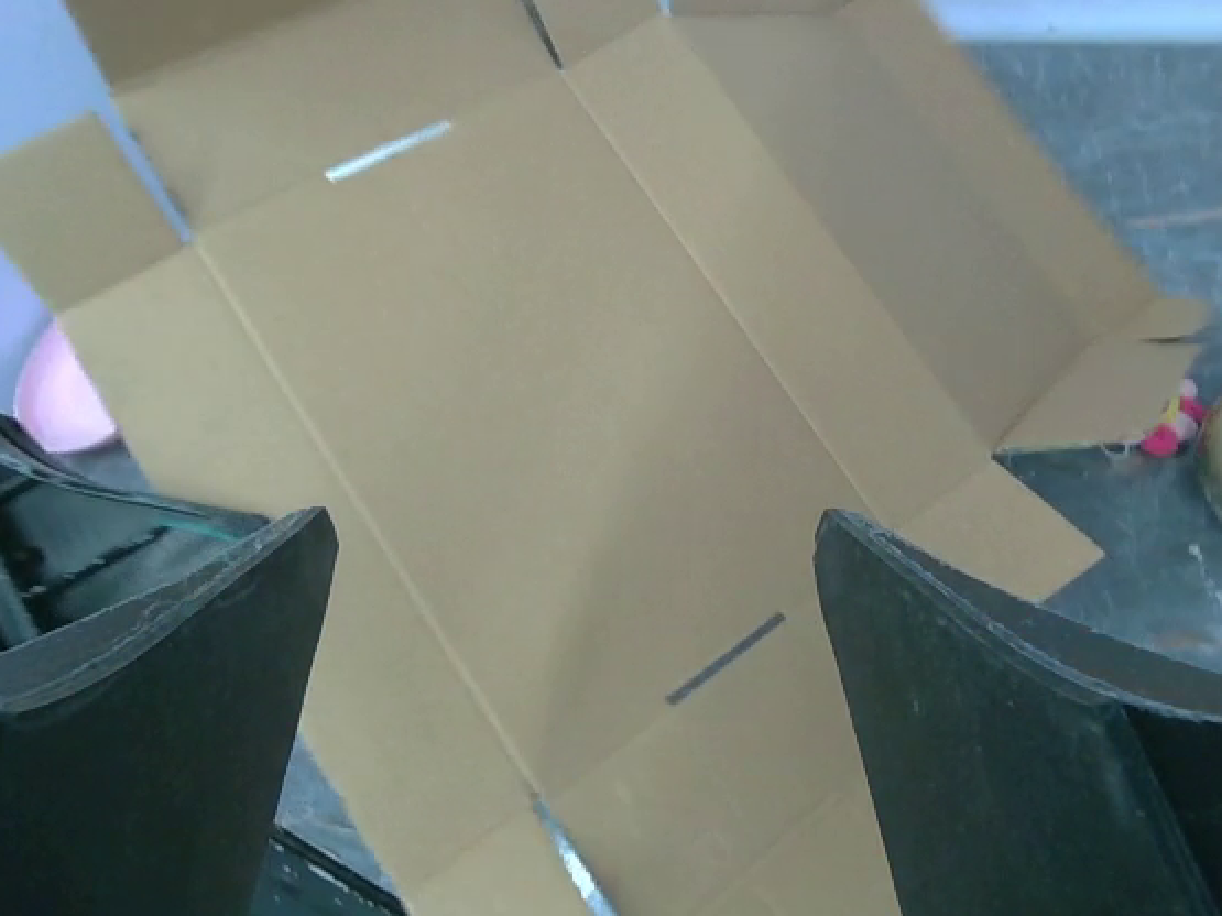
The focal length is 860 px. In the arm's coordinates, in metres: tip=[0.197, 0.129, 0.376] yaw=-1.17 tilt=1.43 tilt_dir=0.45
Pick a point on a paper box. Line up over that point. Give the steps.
Paper box: pixel (696, 289)
Spot straight below the gripper: (767, 746)
Gap right in the image: about -0.001 m
Gap up in the image: about 0.180 m
Image right, in the arm's axes = (cos(yaw), sin(yaw)) = (cos(-1.17), sin(-1.17)) = (0.390, -0.921)
Image up, in the arm's axes = (-sin(yaw), cos(yaw)) = (0.921, 0.390)
Move = gap right * image right + gap up * image up = -0.001 * (0.390, -0.921) + 0.180 * (0.921, 0.390) = (0.165, 0.071) m
Target = tip + move = (0.197, 0.129) + (0.165, 0.071) = (0.362, 0.200) m
Distance to move = sqrt(0.165^2 + 0.071^2) = 0.180 m
Lined up to begin with (within 0.02 m)? 0.180 >= 0.02, so no
